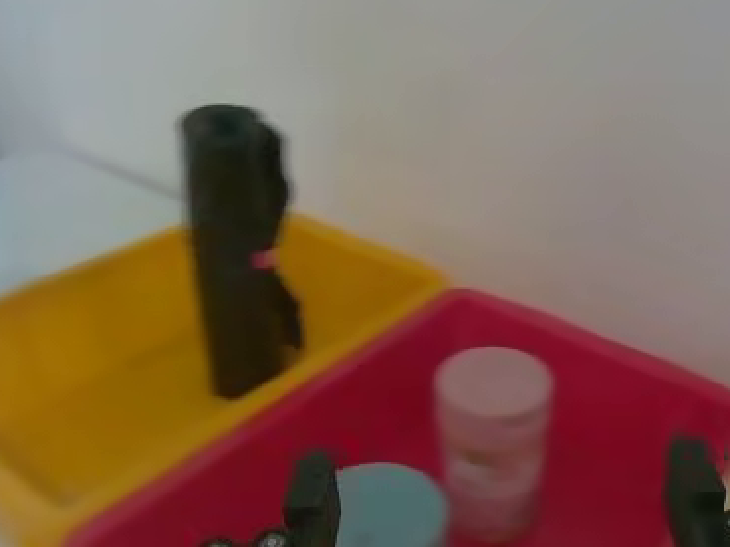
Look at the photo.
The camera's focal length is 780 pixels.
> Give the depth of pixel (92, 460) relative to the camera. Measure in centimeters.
about 42.1 centimeters
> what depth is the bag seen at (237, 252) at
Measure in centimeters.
about 41.1 centimeters
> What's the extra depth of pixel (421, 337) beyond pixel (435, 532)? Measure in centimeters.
about 14.3 centimeters
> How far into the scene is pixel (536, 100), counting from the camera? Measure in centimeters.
about 44.3 centimeters
